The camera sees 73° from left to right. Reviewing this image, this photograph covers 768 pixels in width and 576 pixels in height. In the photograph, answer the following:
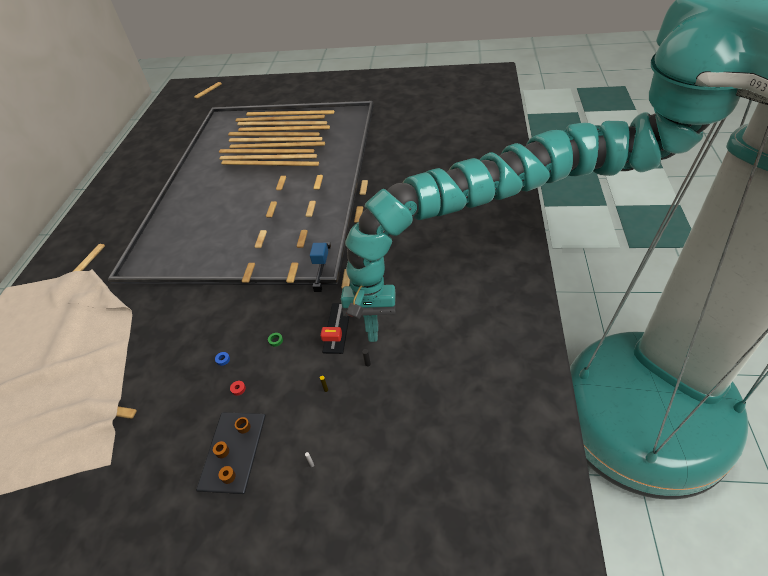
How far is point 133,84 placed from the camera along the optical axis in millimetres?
3659

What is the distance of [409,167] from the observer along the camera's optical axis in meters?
1.66

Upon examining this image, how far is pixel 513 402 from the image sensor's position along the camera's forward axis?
1069 mm

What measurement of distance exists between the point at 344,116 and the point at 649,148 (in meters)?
1.17

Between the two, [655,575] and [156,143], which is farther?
[156,143]

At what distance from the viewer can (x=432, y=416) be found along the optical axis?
1064 mm

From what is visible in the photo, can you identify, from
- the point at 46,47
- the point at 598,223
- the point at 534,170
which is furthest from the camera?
the point at 46,47

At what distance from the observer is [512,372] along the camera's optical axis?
1117 mm

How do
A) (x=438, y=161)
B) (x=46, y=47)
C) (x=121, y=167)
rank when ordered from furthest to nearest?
(x=46, y=47) > (x=121, y=167) > (x=438, y=161)

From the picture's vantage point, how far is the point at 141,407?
114.4 centimetres

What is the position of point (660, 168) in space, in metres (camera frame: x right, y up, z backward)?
(1.455, 0.629, -2.707)

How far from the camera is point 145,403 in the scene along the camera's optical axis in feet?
3.77

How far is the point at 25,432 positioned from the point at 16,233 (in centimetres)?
200.9

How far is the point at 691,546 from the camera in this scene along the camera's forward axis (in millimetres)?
1517

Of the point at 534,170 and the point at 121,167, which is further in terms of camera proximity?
the point at 121,167

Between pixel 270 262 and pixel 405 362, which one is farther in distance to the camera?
pixel 270 262

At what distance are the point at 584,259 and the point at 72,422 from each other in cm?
203.6

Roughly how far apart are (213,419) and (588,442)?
1.15 metres

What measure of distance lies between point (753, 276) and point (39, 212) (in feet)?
10.59

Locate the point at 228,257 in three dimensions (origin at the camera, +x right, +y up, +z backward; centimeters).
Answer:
(-43.5, 8.5, -143.9)

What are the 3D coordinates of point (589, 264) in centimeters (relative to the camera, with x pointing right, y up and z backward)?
(92.0, 10.5, -230.4)

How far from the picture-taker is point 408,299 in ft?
4.21

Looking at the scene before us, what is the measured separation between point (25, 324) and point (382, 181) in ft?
3.50
